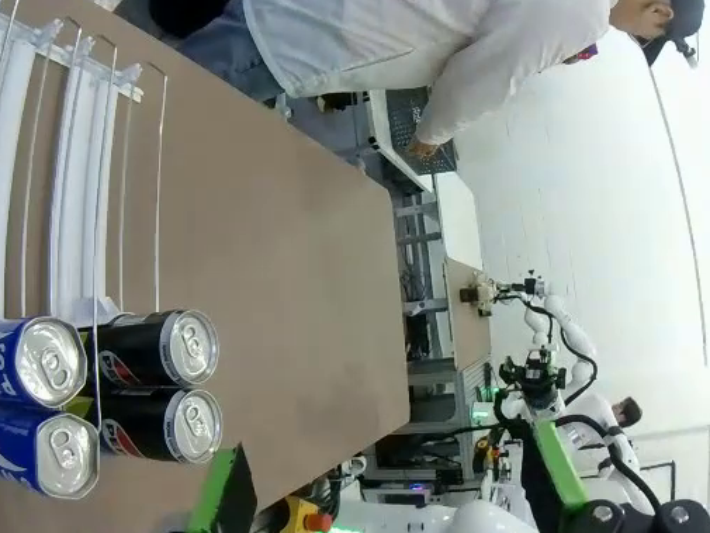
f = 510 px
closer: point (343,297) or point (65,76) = point (65,76)
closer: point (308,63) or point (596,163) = point (308,63)
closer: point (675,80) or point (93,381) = point (93,381)
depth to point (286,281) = 78.0 cm
